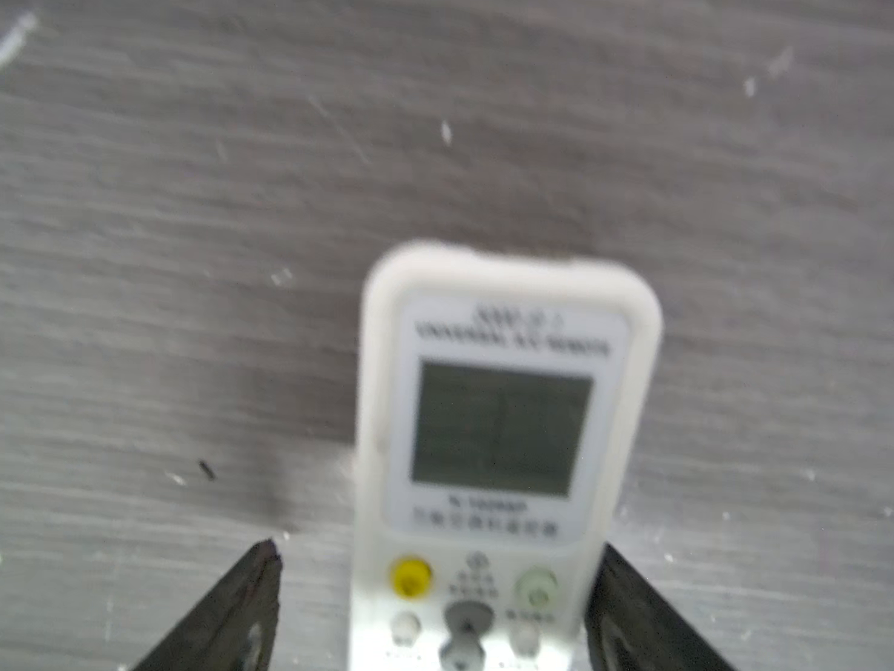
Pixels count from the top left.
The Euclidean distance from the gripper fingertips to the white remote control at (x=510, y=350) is 5.8 cm.
